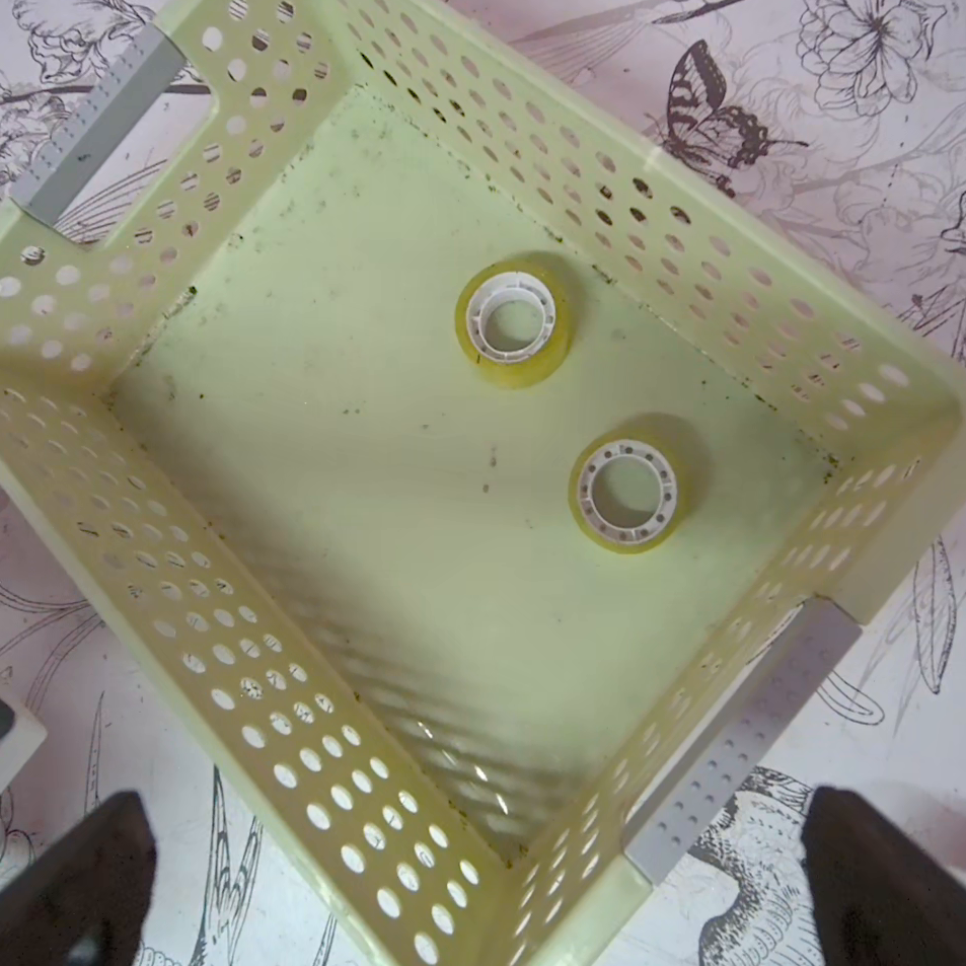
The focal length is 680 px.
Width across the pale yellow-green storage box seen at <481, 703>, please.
It measures about 20.9 centimeters.
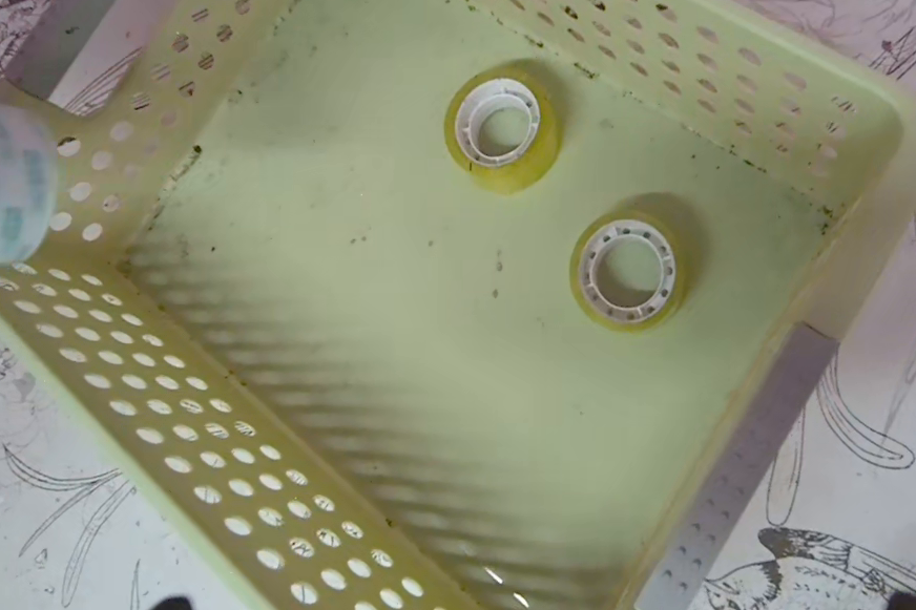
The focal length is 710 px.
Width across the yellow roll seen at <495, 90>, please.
It measures about 4.4 centimeters.
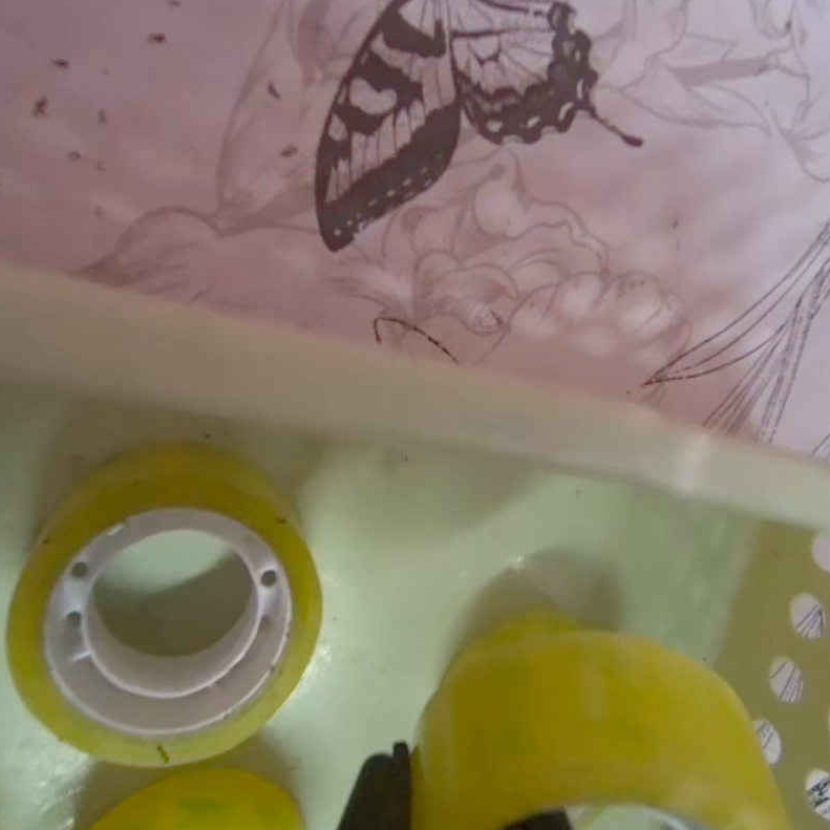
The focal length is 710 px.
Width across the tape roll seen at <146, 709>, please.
It measures about 4.4 centimeters.
